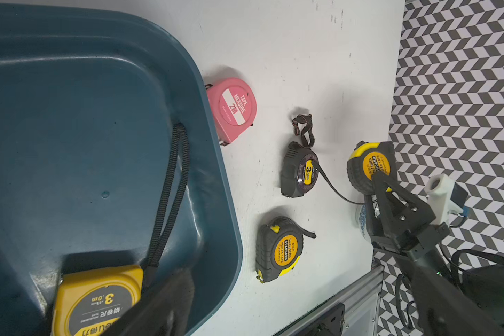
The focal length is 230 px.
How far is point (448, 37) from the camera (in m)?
0.615
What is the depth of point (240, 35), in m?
0.302
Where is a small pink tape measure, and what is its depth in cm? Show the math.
Location: (233, 102)
Edge pixels: (226, 79), (240, 133)
Apparent size = sqrt((240 - 226)^2 + (133 - 79)^2) = 56 px
Real size ≈ 6.4 cm
Distance from the camera = focal length * real size / apparent size = 230 * 6.4 / 56 = 26.3 cm
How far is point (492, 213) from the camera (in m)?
0.554
